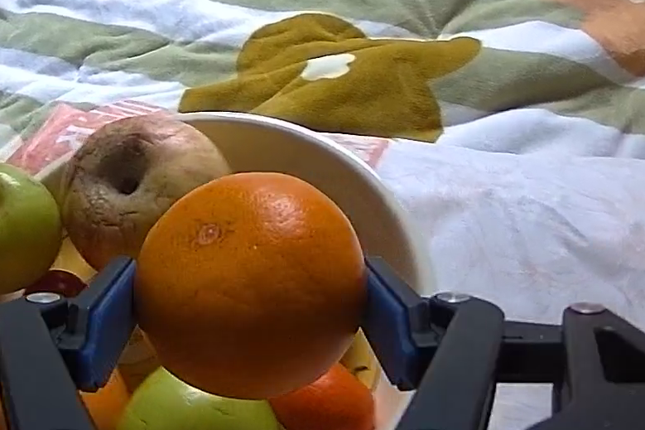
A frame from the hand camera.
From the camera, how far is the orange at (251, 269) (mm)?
115 mm
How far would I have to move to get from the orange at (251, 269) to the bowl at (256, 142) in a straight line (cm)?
16.9 cm
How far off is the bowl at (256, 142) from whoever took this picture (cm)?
28.4 cm
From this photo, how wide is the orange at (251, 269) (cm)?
4.8 cm
